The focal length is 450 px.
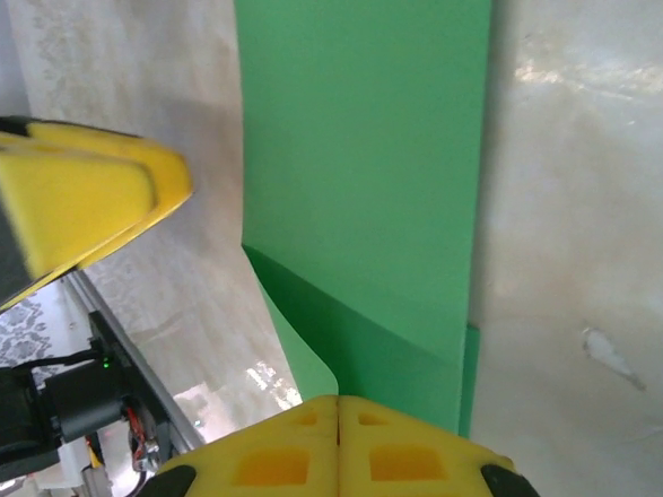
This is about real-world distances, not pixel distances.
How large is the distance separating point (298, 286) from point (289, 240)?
0.052ft

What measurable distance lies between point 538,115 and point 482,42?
18 millimetres

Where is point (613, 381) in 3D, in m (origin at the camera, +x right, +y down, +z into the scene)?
(0.052, 0.025, 0.081)

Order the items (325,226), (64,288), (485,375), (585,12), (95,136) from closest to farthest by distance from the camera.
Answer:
(585,12) → (485,375) → (325,226) → (95,136) → (64,288)

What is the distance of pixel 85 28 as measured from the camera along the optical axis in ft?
0.915

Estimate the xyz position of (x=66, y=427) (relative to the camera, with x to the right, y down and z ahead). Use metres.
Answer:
(-0.227, 0.153, 0.377)

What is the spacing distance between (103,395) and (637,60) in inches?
17.51

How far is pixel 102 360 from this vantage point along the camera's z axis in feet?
1.391

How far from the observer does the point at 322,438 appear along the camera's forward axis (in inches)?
2.82

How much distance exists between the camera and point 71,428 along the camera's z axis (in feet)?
1.250

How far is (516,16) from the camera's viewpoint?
0.079m

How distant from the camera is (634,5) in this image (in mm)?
65

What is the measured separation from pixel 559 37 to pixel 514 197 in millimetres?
29

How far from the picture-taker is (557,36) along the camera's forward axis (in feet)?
0.244

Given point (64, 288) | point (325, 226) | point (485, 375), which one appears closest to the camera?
point (485, 375)

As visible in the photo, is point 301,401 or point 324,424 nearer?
point 324,424

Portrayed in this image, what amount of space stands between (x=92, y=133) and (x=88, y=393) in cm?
30.9

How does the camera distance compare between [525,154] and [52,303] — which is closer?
[525,154]

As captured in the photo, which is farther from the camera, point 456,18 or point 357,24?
point 357,24

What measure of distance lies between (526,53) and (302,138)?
69 mm

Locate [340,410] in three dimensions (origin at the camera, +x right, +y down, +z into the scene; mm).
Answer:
(2, 30, 82)

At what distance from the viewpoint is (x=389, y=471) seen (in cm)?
7.2

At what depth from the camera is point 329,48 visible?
0.116 m
